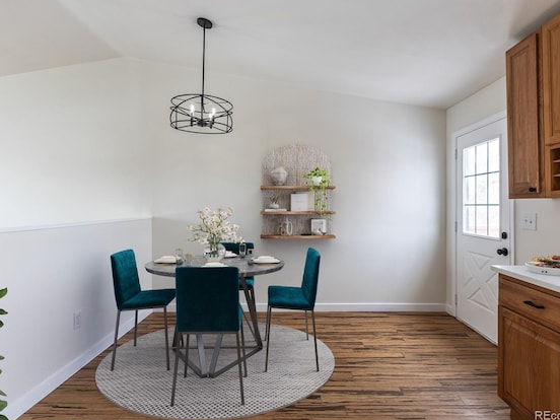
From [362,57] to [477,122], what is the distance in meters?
1.34

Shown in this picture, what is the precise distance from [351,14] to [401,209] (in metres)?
2.44

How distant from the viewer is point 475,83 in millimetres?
3411

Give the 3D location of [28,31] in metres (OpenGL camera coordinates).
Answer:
(-2.27, 1.61, -3.23)

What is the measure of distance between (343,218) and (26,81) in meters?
4.02

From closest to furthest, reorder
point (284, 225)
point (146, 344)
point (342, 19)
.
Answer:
point (342, 19)
point (146, 344)
point (284, 225)

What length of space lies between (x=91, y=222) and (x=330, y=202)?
2544mm

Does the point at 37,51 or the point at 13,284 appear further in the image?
the point at 37,51

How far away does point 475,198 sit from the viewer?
369 centimetres

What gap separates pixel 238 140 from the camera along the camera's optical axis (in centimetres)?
433

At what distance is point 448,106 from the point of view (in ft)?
13.6

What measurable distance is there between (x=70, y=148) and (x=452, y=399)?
14.8ft

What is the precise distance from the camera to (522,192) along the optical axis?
2452 millimetres

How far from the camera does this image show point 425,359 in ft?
9.98

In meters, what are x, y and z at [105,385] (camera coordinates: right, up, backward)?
(-1.25, -1.25, -2.58)

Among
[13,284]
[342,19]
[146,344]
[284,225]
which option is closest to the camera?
[13,284]

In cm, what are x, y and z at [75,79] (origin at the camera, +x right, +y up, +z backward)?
(-241, 154, -422)

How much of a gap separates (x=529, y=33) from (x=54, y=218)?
190 inches

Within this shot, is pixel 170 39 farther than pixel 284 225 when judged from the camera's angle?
No

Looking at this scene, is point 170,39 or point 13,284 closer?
point 13,284

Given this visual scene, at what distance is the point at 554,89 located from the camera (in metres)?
2.14

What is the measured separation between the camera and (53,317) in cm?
254

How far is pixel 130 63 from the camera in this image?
433 cm
